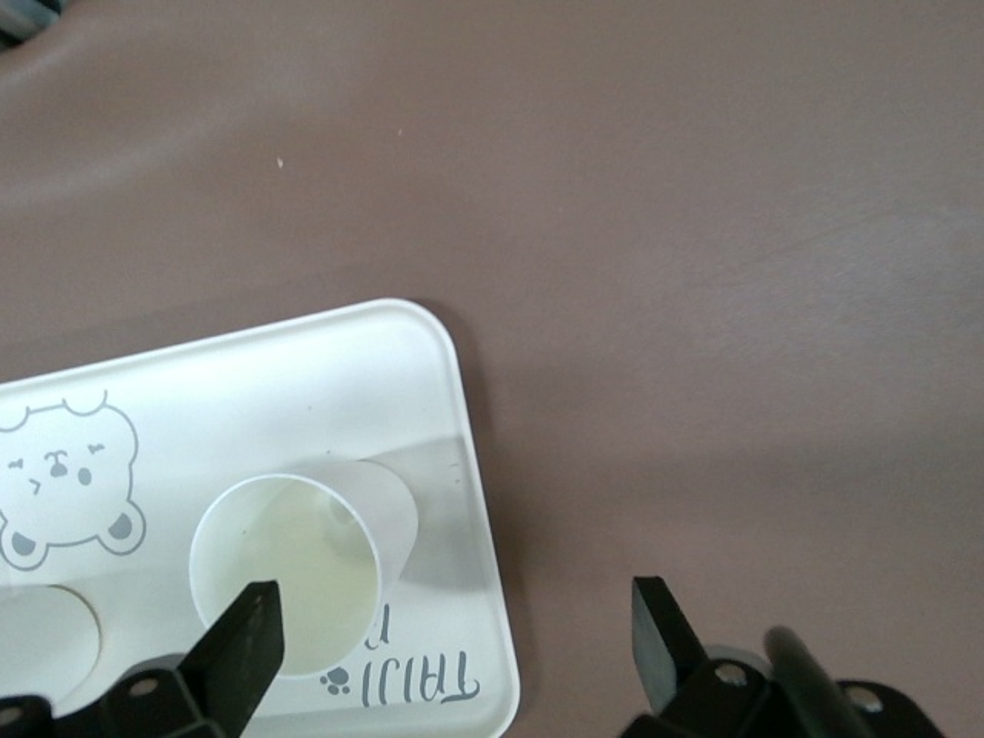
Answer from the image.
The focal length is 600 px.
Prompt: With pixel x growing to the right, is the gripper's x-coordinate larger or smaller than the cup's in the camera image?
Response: larger

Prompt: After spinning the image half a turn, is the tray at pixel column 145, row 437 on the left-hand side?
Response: no

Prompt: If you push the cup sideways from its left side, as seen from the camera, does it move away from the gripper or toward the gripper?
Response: toward the gripper

